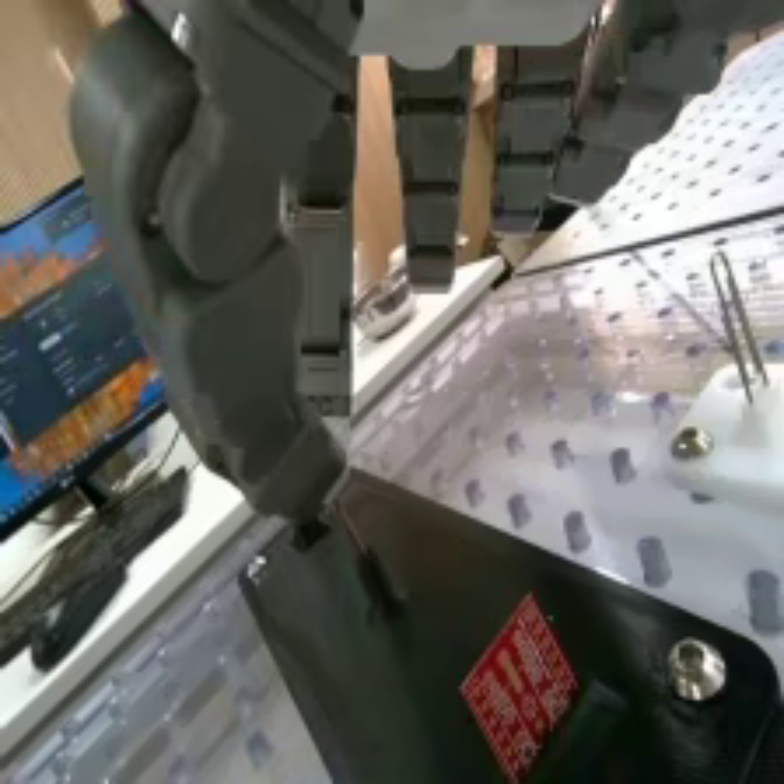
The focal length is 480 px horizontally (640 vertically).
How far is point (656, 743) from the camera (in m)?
0.083
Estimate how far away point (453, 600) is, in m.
0.135
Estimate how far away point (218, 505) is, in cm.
58.3
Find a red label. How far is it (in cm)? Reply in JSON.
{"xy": [519, 687], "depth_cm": 8.9}
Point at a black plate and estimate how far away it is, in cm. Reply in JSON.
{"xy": [446, 603], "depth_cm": 13.6}
